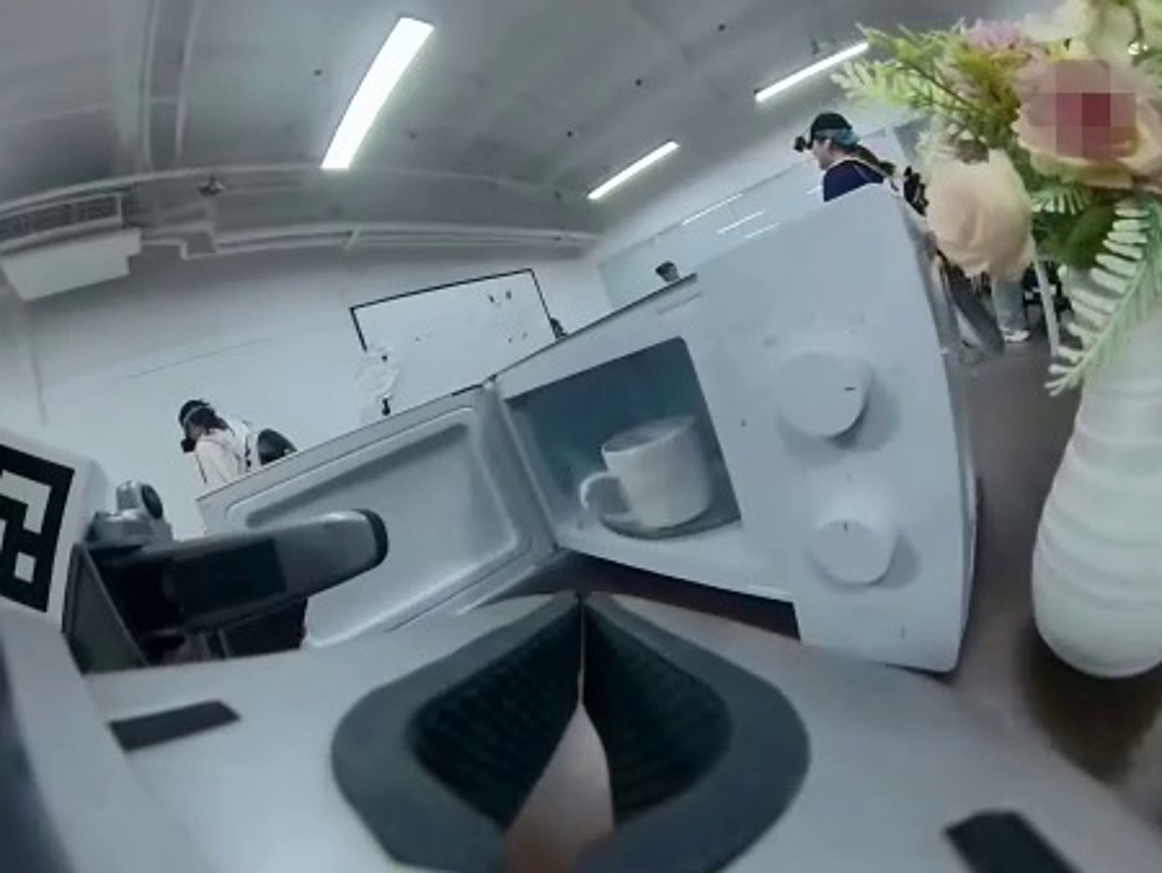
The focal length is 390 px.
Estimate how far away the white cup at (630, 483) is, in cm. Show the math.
True span ≈ 12.3 cm
Opposite edges: (582, 499), (706, 460)
Apparent span = √((706 − 582)² + (499 − 460)²) = 130 px
Distance from the camera = focal length × true span / apparent span = 390 × 12.3 / 130 = 36.9 cm
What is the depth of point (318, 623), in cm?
34.7
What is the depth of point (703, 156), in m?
4.633
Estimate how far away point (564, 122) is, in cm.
418.2
